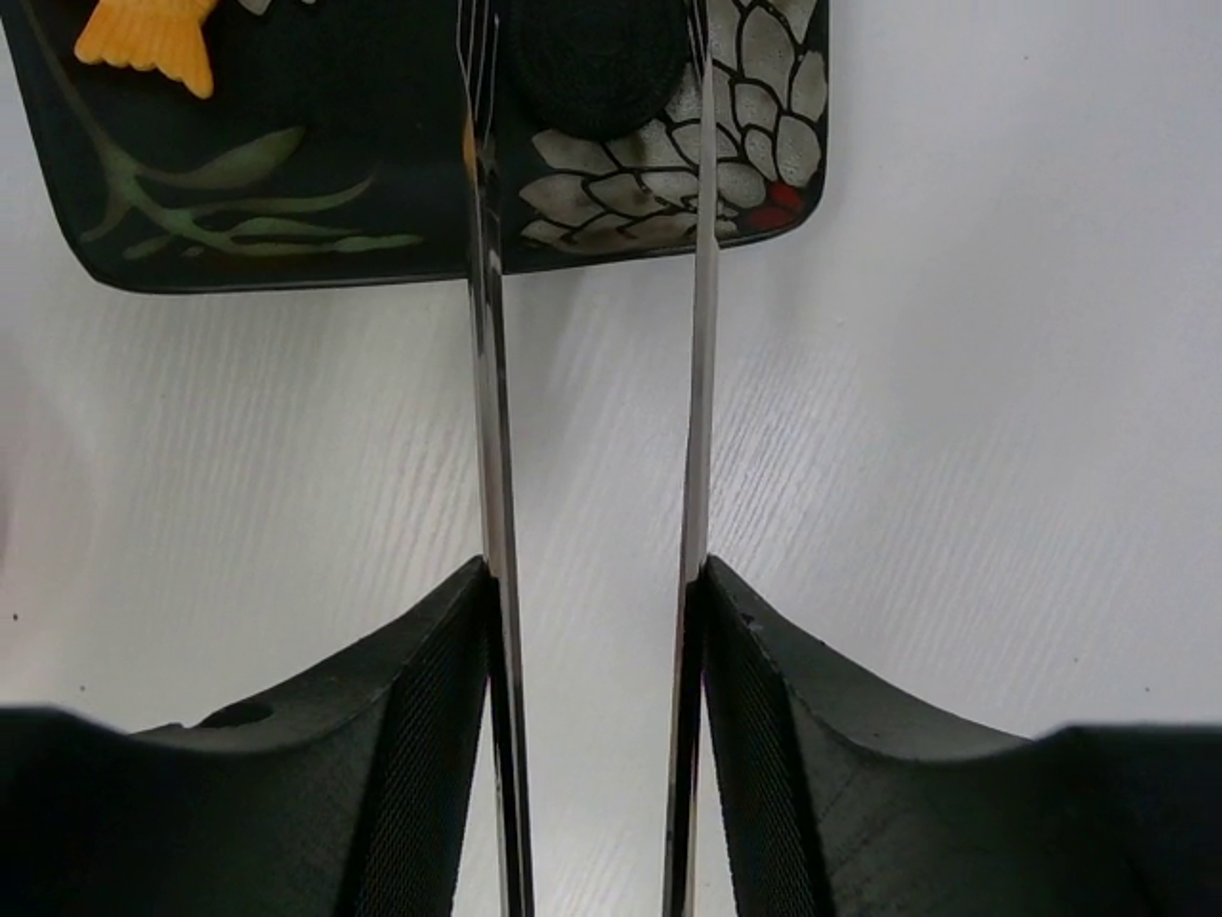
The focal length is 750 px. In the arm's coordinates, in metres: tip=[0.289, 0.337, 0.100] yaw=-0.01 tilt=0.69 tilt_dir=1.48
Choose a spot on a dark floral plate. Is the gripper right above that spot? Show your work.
Dark floral plate: at (285, 220)
Going straight down, the gripper lands at: (575, 479)
Gap right in the picture ≈ -0.076 m
Gap up in the picture ≈ 0.072 m
Picture right, in the arm's axes = (cos(yaw), sin(yaw)) = (cos(-0.01), sin(-0.01)) = (1.000, -0.010)
Picture up, in the arm's axes = (-sin(yaw), cos(yaw)) = (0.010, 1.000)
Move = gap right × picture right + gap up × picture up = -0.076 × (1.000, -0.010) + 0.072 × (0.010, 1.000) = (-0.075, 0.073) m
Target = tip + move = (0.289, 0.337) + (-0.075, 0.073) = (0.214, 0.410) m
Length of the move = √((-0.075)² + 0.073²) = 0.105 m
Lined up (within 0.02 m)? 0.105 ≥ 0.02, so no
